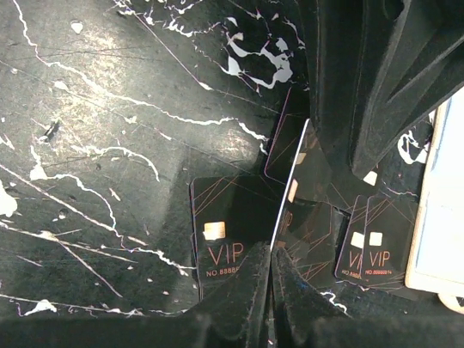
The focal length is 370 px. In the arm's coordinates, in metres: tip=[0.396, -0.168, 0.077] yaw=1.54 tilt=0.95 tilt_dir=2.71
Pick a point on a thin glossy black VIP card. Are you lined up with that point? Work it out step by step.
Thin glossy black VIP card: pixel (235, 202)
Where the gripper would land if it went straight down: (222, 240)
Error right in the picture ≈ 0.006 m
Error up in the picture ≈ 0.020 m
Picture right, in the arm's axes = (cos(yaw), sin(yaw)) = (cos(1.54), sin(1.54)) = (0.031, 1.000)
Picture up, in the arm's axes = (-sin(yaw), cos(yaw)) = (-1.000, 0.031)
Move = error right · picture right + error up · picture up = 0.006 · (0.031, 1.000) + 0.020 · (-1.000, 0.031) = (-0.020, 0.007) m
Goal = tip + move = (0.396, -0.168) + (-0.020, 0.007) = (0.376, -0.161) m
Distance to move = √((-0.020)² + 0.007²) = 0.021 m
Lined up (within 0.02 m)? 0.021 ≥ 0.02, so no
